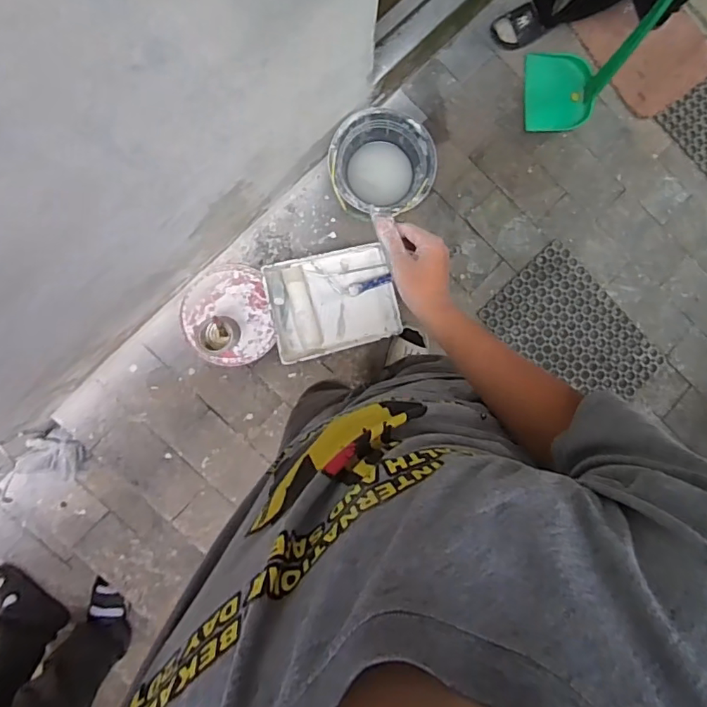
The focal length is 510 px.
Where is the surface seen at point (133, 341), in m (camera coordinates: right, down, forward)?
(-0.596, -0.053, 1.508)

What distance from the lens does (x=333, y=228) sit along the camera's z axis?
4.840ft

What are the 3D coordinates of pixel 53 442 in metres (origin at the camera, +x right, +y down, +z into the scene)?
(-0.808, 0.218, 1.580)

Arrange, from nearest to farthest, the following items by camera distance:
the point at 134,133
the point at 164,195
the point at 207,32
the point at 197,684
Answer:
the point at 197,684
the point at 207,32
the point at 134,133
the point at 164,195

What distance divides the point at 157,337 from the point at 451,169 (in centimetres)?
97.7

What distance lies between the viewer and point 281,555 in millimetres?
291

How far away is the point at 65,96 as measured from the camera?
0.54 metres

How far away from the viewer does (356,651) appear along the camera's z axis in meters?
0.22

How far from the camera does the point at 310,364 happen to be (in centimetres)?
151.5

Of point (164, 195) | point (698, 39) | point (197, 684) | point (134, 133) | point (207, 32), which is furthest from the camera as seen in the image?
point (698, 39)

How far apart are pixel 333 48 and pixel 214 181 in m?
0.36

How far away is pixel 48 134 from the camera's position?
57.4 centimetres

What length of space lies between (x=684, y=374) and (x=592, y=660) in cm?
163.1

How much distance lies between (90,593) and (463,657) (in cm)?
191.0

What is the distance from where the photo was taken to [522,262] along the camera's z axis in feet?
4.86

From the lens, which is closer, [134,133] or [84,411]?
[134,133]

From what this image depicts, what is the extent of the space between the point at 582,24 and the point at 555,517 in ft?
5.90

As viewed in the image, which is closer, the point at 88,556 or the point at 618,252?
the point at 618,252

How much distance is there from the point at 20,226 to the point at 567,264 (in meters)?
1.34

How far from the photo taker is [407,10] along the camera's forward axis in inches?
45.79

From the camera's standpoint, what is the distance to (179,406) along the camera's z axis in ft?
5.05

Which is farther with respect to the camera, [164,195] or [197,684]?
[164,195]

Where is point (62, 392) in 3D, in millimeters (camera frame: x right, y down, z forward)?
(-732, 79, 1449)
